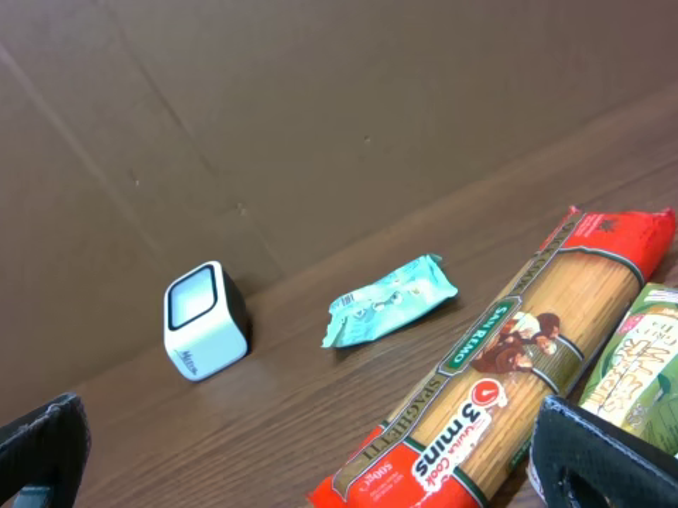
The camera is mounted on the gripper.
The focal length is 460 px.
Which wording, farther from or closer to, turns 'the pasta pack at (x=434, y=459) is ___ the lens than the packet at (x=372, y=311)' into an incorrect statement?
Farther from.

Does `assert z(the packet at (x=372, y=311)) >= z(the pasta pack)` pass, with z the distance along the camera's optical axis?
Yes.

